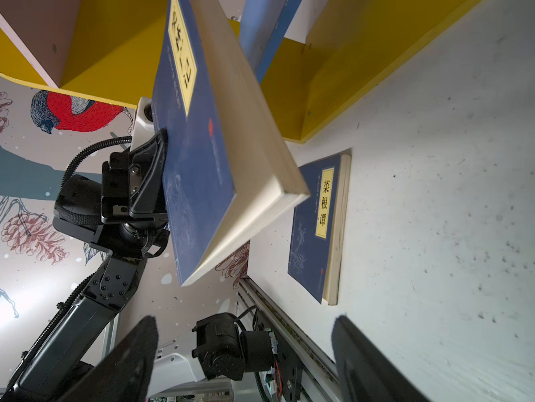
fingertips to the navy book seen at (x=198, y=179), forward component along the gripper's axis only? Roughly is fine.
Around 2 in forward.
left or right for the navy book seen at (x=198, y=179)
My answer: left.
